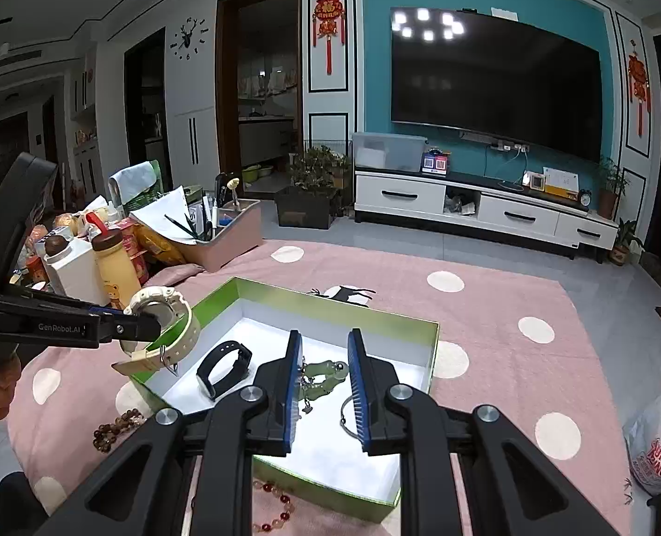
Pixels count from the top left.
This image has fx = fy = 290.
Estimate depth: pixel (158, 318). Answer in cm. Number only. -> 19
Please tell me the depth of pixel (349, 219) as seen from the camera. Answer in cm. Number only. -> 207
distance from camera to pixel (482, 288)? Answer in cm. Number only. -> 48
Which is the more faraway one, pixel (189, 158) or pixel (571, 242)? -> pixel (189, 158)
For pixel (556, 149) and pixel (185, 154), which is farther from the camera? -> pixel (185, 154)
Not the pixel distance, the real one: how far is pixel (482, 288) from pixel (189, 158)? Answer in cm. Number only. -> 301
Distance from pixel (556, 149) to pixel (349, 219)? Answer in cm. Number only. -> 168
